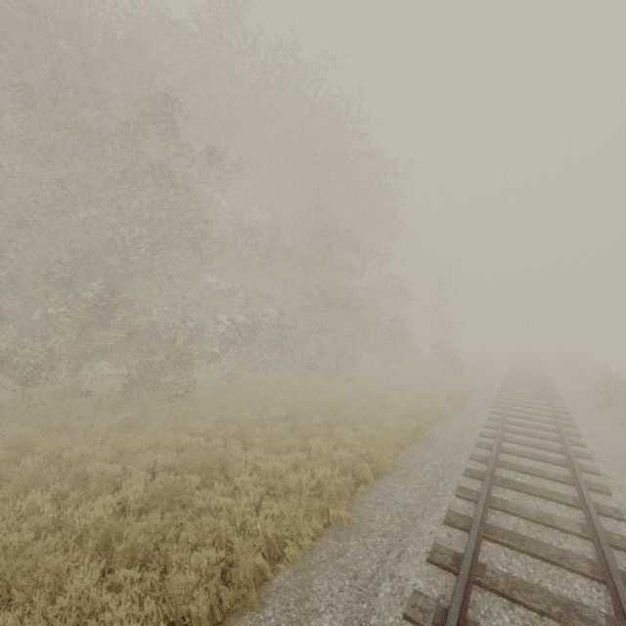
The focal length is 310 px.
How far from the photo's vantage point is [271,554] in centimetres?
509

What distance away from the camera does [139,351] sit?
12.8 m

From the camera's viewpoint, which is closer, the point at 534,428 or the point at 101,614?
the point at 101,614

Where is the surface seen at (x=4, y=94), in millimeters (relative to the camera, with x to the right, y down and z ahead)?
(-9782, -6930, 9922)

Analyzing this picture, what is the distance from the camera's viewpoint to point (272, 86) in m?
16.5

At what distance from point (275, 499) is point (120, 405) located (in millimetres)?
8517

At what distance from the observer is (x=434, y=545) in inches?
176

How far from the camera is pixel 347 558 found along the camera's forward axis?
4.43 metres

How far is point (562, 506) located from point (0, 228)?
16512mm

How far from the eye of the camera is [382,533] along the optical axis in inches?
196

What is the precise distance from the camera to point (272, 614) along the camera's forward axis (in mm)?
3549

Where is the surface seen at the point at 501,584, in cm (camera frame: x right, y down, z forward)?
(231, 333, 384)

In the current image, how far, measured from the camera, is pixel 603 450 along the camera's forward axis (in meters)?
8.66

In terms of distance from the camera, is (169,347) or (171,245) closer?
(171,245)

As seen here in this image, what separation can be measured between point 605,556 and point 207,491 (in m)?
6.38

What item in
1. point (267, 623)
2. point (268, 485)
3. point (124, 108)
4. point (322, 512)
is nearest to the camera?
point (267, 623)

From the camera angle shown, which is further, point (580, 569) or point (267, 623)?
point (580, 569)

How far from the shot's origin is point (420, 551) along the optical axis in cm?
442

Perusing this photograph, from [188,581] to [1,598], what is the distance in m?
2.27

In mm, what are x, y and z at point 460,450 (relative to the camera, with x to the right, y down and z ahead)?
(3821, 3567, 8125)

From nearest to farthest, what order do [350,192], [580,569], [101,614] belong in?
[101,614]
[580,569]
[350,192]
